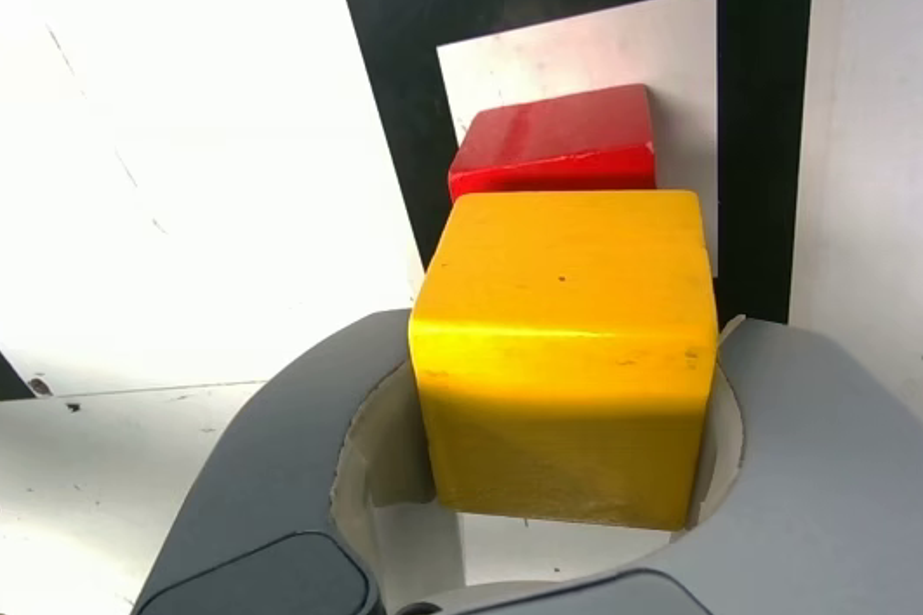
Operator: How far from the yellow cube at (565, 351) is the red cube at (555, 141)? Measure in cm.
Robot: About 6.3 cm.
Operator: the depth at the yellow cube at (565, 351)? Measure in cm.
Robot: About 9.0 cm.
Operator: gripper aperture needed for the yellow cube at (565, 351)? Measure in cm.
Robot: About 4.1 cm.
